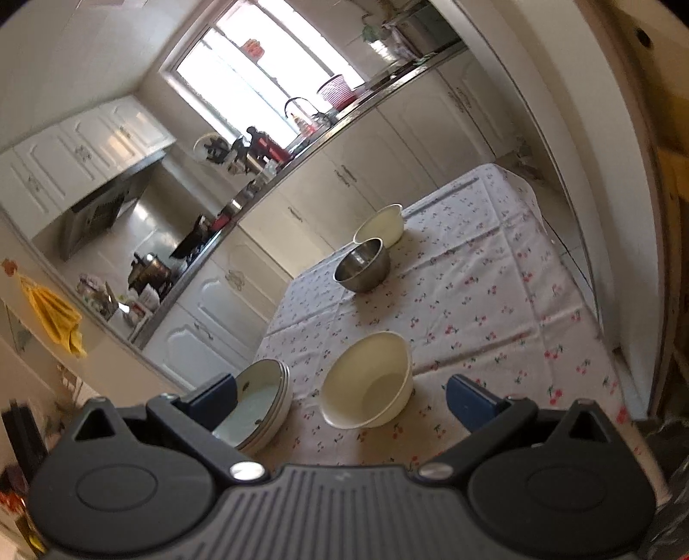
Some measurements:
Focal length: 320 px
The point at 427,378 — depth (cm)?

28.2 cm

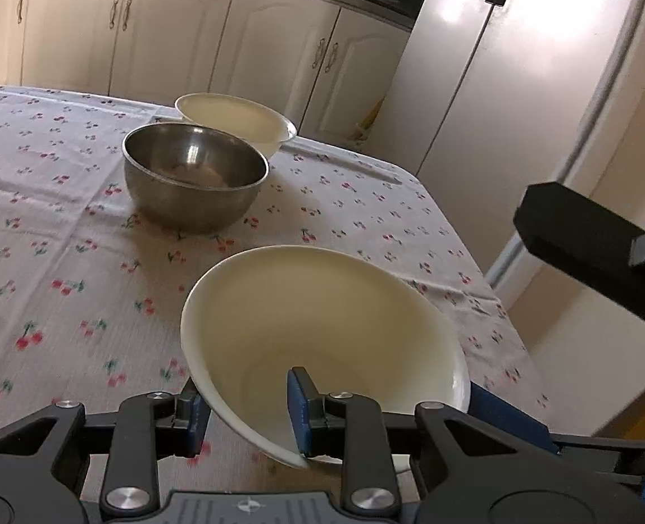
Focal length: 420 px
The point at 378,57 — depth (cm)?

138.1 cm

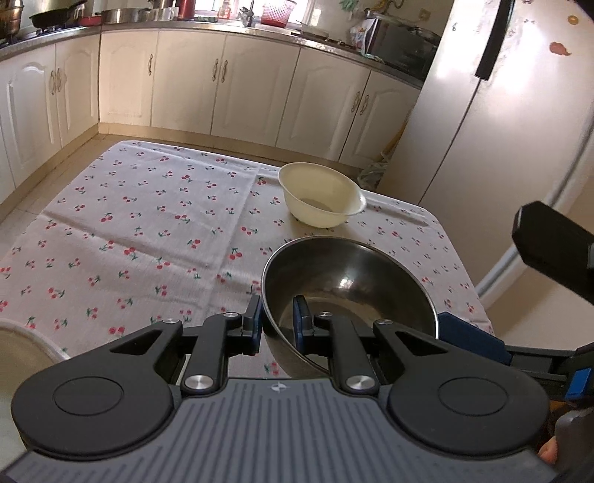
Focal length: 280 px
The point at 105,61 — depth (cm)?

103.5 cm

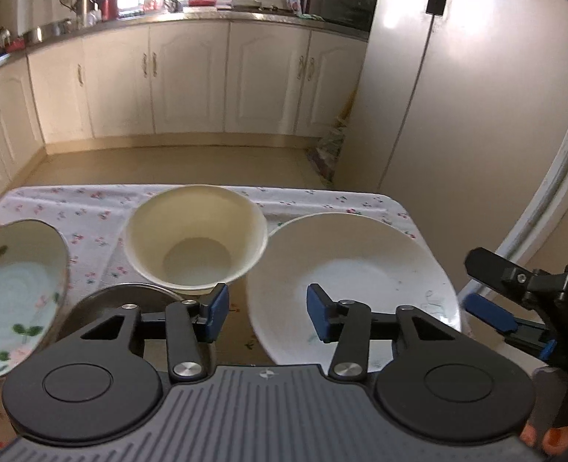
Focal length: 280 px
The point at 501,212 — depth (cm)?

34.6 cm

